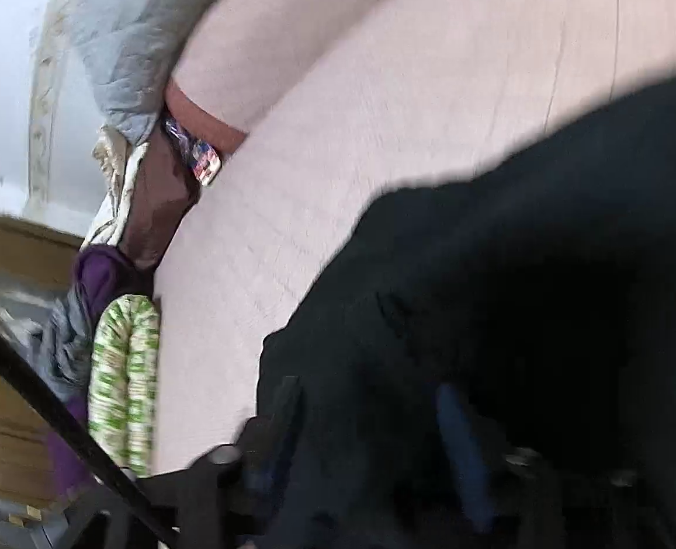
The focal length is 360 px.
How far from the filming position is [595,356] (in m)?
0.092

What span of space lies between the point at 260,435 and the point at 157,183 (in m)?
0.639

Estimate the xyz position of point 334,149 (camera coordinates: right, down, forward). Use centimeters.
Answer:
(-0.4, -10.4, 28.7)

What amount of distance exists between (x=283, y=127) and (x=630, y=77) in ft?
1.227

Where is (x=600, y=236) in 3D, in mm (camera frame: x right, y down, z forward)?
(90, -14, 99)

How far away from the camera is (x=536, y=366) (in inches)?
4.24

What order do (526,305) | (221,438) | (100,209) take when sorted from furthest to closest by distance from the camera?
(100,209) → (221,438) → (526,305)

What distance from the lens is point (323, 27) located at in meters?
0.403

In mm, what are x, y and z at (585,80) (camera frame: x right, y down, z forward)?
(117, -97, 125)

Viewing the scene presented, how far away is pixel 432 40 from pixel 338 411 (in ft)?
0.871

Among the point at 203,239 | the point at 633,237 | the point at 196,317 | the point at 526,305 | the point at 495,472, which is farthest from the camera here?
the point at 203,239

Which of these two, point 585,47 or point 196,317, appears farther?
point 196,317

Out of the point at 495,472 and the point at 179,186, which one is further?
the point at 179,186

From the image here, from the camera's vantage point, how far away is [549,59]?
0.143 metres

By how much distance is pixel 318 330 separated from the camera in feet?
0.668

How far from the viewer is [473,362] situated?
0.418 feet

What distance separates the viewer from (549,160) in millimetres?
122

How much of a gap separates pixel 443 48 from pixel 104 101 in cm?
60.1

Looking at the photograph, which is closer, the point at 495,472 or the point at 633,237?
the point at 495,472

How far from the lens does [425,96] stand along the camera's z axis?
216 mm

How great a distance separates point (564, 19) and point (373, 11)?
26.7cm

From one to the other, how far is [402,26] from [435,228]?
0.759 ft

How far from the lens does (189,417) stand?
405 mm
